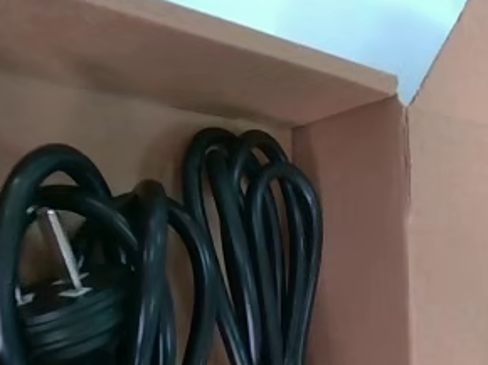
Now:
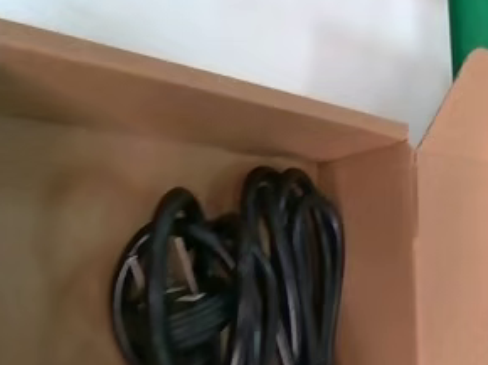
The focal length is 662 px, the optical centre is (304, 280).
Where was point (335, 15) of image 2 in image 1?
out of view
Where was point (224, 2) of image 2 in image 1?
out of view
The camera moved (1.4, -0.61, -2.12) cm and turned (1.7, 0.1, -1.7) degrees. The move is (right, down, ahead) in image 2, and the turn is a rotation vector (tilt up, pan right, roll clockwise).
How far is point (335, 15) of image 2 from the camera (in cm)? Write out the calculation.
Same point in image 1: out of view, so can't triangulate
Depth by eye ~ 33.0 cm
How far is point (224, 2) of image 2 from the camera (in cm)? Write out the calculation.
Same point in image 1: out of view, so can't triangulate
Depth by eye ~ 27.6 cm
